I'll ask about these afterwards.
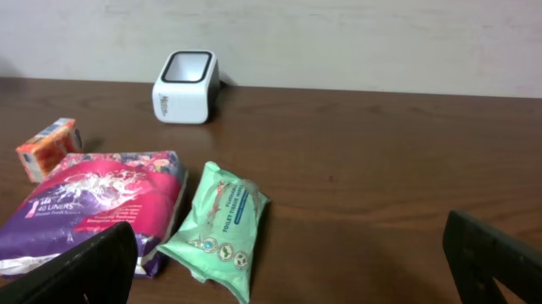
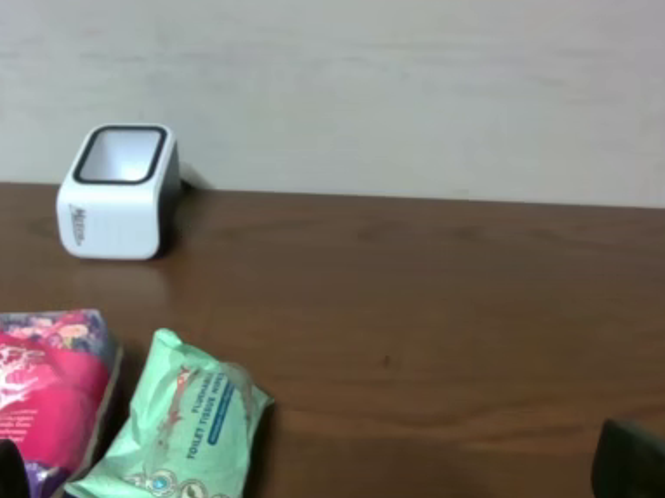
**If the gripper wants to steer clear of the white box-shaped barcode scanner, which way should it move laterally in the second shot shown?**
Right

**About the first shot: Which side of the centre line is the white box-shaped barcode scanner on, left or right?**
Left

